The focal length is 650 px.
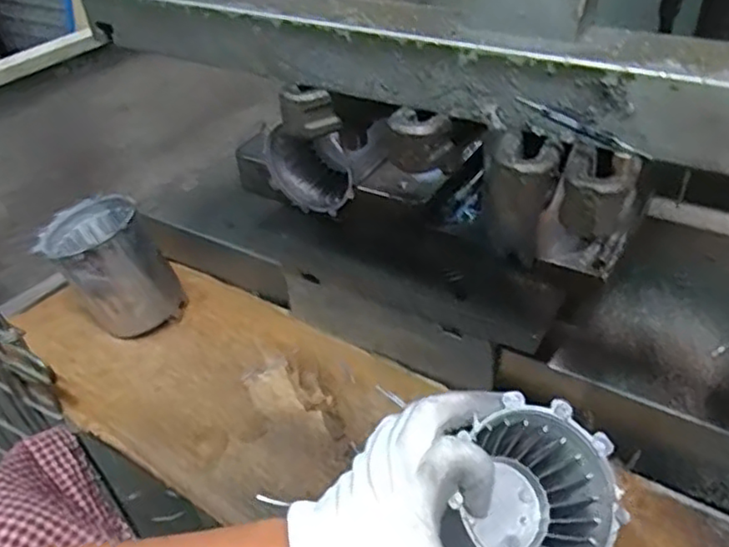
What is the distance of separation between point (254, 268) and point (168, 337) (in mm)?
120

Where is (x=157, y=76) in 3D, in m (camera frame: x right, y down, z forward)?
(-0.245, -0.233, 0.761)

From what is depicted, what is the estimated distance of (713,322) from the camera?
1.782 ft

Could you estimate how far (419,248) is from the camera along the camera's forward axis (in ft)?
1.83

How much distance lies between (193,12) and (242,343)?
0.33 m

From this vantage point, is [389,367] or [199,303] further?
[199,303]

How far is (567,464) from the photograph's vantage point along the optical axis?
382 millimetres

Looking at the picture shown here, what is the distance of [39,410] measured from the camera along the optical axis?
0.60 m

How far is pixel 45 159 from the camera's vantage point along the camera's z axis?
2.398 ft

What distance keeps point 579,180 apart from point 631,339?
28.4cm

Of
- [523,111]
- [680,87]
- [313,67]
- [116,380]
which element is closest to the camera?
[680,87]

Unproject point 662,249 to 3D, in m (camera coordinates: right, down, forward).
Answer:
(0.276, -0.022, 0.596)

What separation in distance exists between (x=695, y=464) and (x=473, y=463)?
0.26m

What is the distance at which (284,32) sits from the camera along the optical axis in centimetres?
37.8

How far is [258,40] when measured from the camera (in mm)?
391

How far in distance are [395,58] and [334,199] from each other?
0.26 metres

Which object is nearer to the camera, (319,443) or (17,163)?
(319,443)

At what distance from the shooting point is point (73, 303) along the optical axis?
692mm

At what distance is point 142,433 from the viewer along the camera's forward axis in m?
0.55

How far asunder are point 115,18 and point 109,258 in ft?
0.73

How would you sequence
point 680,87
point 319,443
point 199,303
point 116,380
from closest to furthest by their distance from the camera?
point 680,87, point 319,443, point 116,380, point 199,303

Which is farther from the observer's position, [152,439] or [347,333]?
[347,333]

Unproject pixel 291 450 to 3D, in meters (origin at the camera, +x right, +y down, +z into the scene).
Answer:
(-0.059, 0.144, 0.523)
